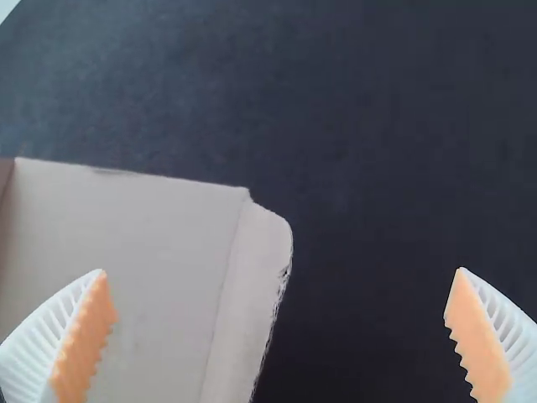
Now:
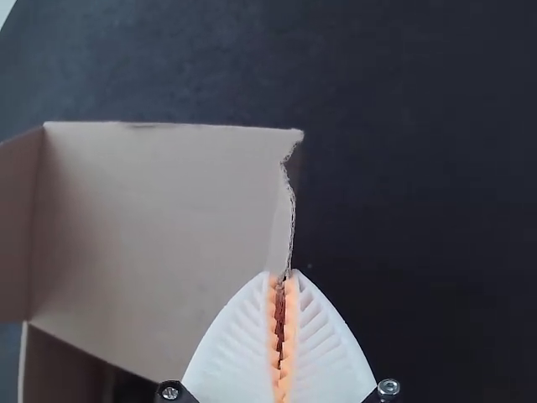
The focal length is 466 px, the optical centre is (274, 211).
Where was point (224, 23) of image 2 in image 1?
[183, 93]
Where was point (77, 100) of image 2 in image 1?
[37, 143]
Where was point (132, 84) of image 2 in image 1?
[91, 137]
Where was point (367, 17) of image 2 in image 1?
[315, 103]
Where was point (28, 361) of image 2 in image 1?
out of view
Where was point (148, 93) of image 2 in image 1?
[104, 148]
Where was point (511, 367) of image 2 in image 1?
out of view
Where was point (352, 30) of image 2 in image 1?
[300, 114]
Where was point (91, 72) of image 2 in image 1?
[54, 120]
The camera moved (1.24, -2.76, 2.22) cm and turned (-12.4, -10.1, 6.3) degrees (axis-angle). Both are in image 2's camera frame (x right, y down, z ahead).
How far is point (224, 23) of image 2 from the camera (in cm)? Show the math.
Same point in image 1: (183, 93)
Lens distortion: too large to triangulate
Estimated depth ≈ 35.9 cm
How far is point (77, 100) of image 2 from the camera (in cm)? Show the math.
Same point in image 1: (37, 143)
Lens distortion: too large to triangulate
Estimated depth ≈ 39.6 cm
